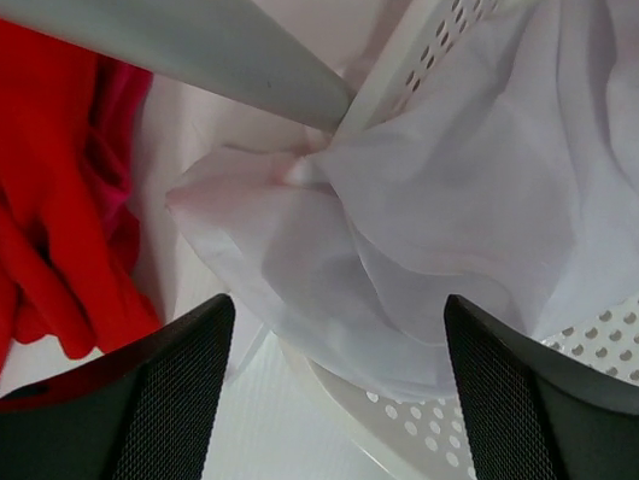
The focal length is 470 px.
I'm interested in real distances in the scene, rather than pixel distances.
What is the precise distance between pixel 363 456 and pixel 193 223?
19.8 centimetres

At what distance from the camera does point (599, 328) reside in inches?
9.73

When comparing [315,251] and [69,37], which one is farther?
[315,251]

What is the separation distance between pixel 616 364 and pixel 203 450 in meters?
0.23

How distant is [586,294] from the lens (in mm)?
188

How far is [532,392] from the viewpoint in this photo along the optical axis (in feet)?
0.26

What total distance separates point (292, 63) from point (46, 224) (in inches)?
7.57

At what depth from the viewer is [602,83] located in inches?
7.50

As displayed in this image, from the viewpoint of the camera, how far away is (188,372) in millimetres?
109

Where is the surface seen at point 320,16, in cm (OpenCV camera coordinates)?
(0.1, -13.1, 27.6)

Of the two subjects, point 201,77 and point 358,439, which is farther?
point 358,439

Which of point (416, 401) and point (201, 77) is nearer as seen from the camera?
point (201, 77)

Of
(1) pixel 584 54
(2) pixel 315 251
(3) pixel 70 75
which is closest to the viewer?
(2) pixel 315 251

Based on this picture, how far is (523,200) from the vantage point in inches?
7.49

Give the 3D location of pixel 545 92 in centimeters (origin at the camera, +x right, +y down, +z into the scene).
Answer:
(10.0, -6.5, 20.3)

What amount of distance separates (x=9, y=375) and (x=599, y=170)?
421 millimetres

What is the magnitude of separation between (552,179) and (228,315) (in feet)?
0.46

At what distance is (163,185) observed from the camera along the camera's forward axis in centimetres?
31.4

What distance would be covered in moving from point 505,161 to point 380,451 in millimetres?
136

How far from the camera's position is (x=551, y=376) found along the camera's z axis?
0.268ft

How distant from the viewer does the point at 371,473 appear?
297 mm

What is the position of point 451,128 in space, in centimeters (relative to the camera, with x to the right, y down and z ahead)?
(5.7, -4.8, 20.0)

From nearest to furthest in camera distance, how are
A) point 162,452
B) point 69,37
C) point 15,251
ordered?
1. point 69,37
2. point 162,452
3. point 15,251
